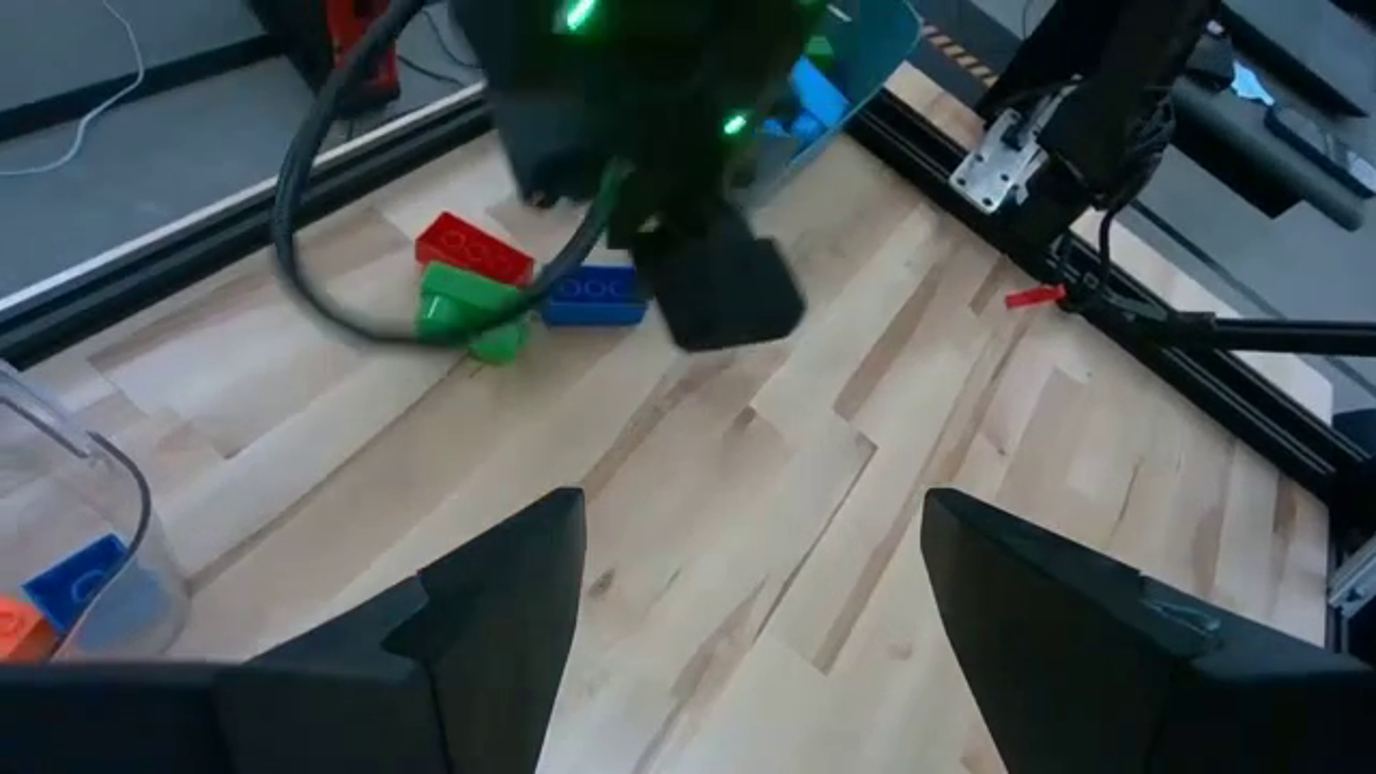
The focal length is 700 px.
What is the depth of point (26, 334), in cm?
32.9
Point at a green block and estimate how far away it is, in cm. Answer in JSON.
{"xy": [461, 317], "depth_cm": 39.6}
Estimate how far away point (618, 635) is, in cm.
36.2
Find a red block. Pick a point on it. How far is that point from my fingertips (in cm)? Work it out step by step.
Where the fingertips would meet: pixel (758, 515), depth ≈ 11.0 cm
Red block: pixel (476, 246), depth ≈ 42.6 cm
Ahead = object depth − fingertip depth = 42.6 − 11.0 = 31.6 cm
Right of the fingertips ≈ -14.4 cm
Down from the fingertips ≈ -11.0 cm
Distance = √(ahead² + right² + down²) = √(31.6² + (-14.4)² + (-11.0)²) = 36.4 cm
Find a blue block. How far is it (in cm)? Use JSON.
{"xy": [592, 295], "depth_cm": 44.0}
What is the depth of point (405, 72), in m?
1.695
